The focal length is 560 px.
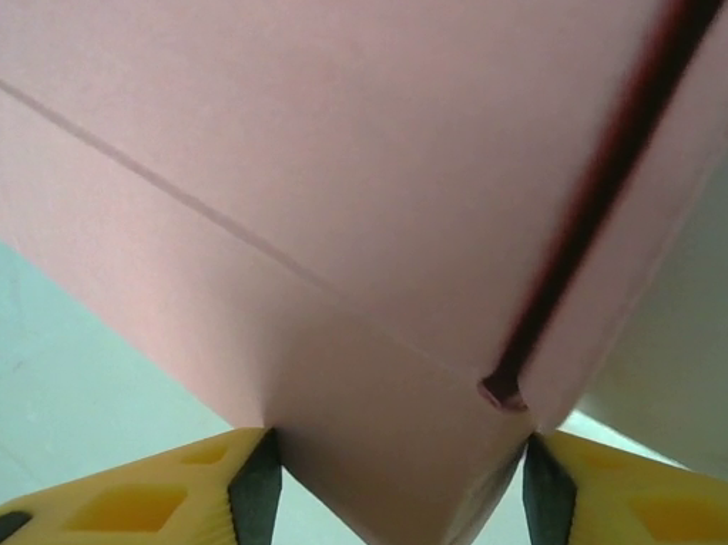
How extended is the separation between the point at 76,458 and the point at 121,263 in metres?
0.147

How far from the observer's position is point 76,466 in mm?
220

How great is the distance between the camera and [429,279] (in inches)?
2.91

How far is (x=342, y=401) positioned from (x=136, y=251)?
0.048m

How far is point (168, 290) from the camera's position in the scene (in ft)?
0.332

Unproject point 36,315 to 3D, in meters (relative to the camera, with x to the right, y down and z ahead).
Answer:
(-0.117, 0.015, 0.205)

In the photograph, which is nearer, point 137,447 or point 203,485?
point 203,485

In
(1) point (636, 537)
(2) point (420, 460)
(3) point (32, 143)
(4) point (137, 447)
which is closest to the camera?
(1) point (636, 537)

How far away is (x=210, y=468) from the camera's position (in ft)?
0.252

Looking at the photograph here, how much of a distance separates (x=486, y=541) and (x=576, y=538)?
2.19 inches

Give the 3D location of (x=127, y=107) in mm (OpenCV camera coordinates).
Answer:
(-39, -27, 94)

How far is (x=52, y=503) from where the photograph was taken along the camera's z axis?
69mm

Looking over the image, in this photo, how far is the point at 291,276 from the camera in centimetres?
8.4

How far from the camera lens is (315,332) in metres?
0.084

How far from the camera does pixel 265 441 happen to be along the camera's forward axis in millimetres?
88

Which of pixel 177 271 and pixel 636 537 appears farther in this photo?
pixel 177 271

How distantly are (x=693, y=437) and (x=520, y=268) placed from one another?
50mm
